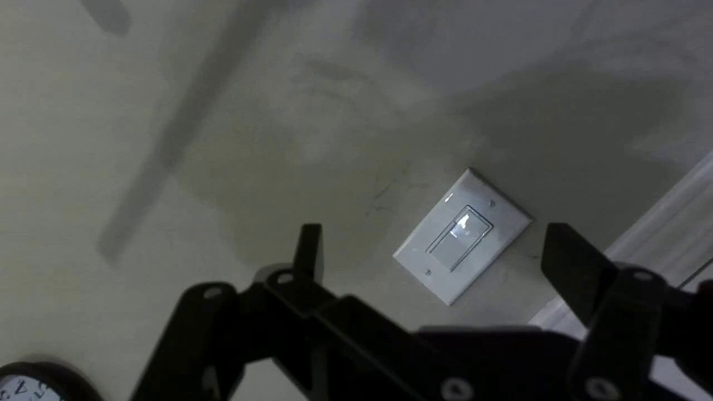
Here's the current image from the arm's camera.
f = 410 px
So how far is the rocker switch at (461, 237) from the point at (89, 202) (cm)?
About 48.2 centimeters.
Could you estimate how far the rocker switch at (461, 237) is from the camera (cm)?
About 41.3 centimeters.
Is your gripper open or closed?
It's open.
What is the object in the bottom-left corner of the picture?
It's a round clock or dial with a black rim and a white face, only partly in view.
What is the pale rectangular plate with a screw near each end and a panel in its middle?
A light switch
